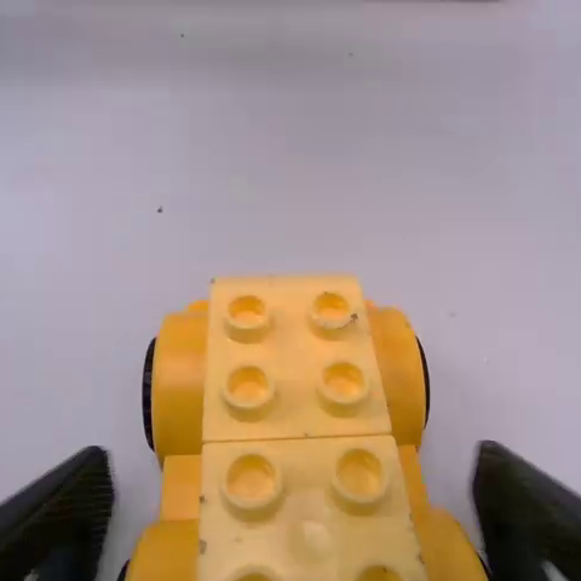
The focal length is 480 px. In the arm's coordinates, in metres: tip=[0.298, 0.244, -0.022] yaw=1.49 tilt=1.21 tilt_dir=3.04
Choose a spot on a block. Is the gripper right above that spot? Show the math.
Block: at (292, 372)
Spot straight below the gripper: (290, 470)
Gap right in the image ~ -0.001 m
Gap up in the image ~ 0.007 m
Image right, in the arm's axes = (cos(yaw), sin(yaw)) = (cos(1.49), sin(1.49)) = (0.081, 0.997)
Image up, in the arm's axes = (-sin(yaw), cos(yaw)) = (-0.997, 0.081)
Move = gap right * image right + gap up * image up = -0.001 * (0.081, 0.997) + 0.007 * (-0.997, 0.081) = (-0.007, 0.000) m
New position = tip + move = (0.298, 0.244) + (-0.007, 0.000) = (0.291, 0.244) m
Length of the move = sqrt((-0.007)**2 + 0.000**2) = 0.007 m
Lined up (within 0.02 m)? 0.007 < 0.02, so yes
